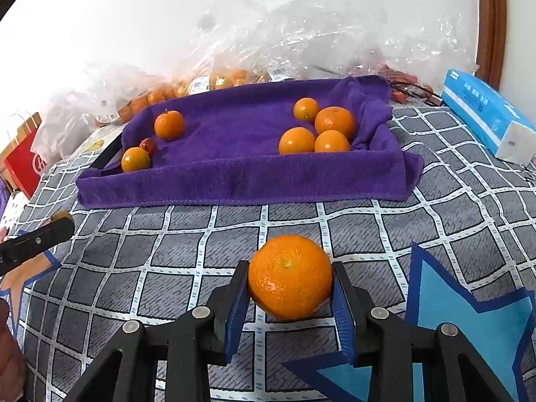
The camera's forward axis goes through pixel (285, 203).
x, y, z in millimetres of the blue tissue pack relative to the camera (x right, y down, z forward)?
=> (238, -159, 231)
